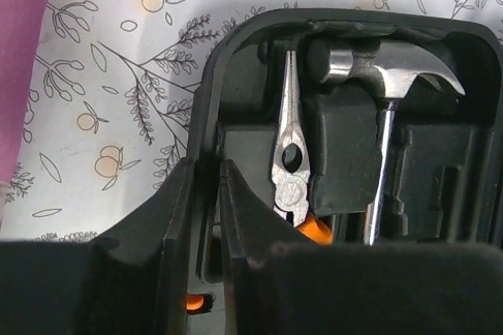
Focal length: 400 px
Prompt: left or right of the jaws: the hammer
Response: right

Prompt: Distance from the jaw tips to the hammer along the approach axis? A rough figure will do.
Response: 2 inches

